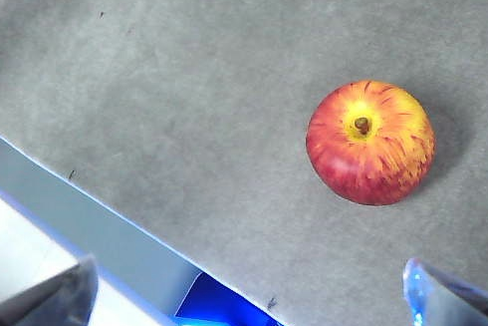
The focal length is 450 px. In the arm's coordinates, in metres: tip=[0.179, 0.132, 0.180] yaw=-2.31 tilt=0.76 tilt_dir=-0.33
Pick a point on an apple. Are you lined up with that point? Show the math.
Apple: at (369, 132)
Where the gripper would land if lowered straight down: (346, 305)
Error right in the image ≈ 0.028 m
Error up in the image ≈ 0.090 m
Image right, in the arm's axes = (cos(yaw), sin(yaw)) = (cos(-2.31), sin(-2.31)) = (-0.674, -0.739)
Image up, in the arm's axes = (-sin(yaw), cos(yaw)) = (0.739, -0.674)
Move = error right * image right + error up * image up = 0.028 * (-0.674, -0.739) + 0.090 * (0.739, -0.674) = (0.048, -0.081) m
Goal = tip + move = (0.179, 0.132) + (0.048, -0.081) = (0.227, 0.051) m
Distance to move = sqrt(0.048^2 + (-0.081)^2) = 0.094 m
Lined up (within 0.02 m)? 0.094 >= 0.02, so no
